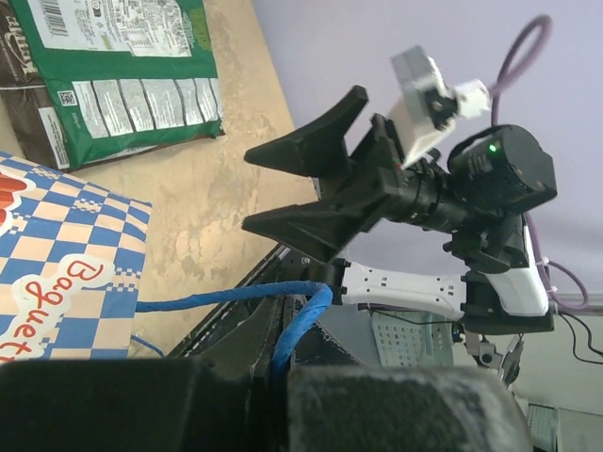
camera to the point at (382, 30) distance pls
A: 190 millimetres
B: 100 millimetres
C: 681 millimetres
D: 359 millimetres
Answer: C
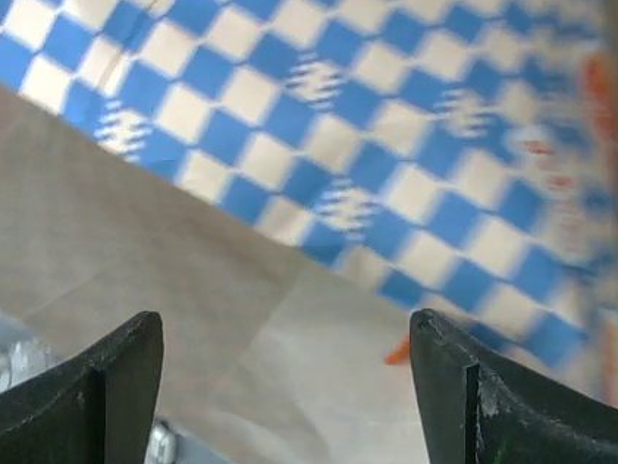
camera to the point at (228, 44) distance pls
A: 106 millimetres
B: 73 millimetres
C: 152 millimetres
Answer: C
